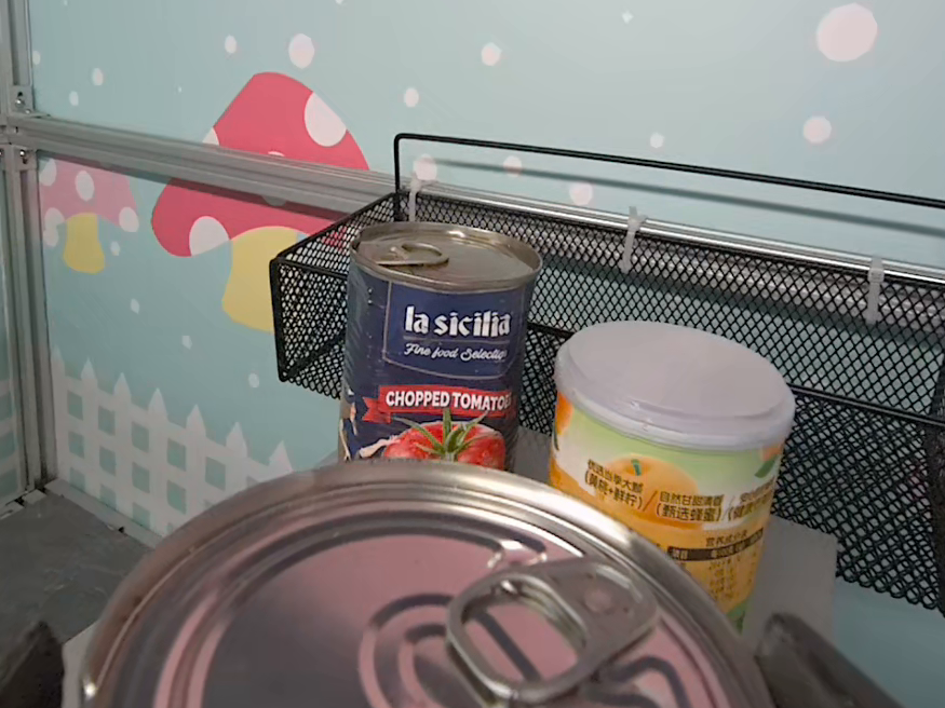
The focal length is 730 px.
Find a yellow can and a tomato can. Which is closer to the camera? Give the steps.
Yellow can: pixel (672, 421), depth: about 21.6 cm
Tomato can: pixel (441, 281), depth: about 25.0 cm
Compare the depths: 21.6 < 25.0
Answer: yellow can
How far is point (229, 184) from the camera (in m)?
0.673
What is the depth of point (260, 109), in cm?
67.4
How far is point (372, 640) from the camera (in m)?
0.090
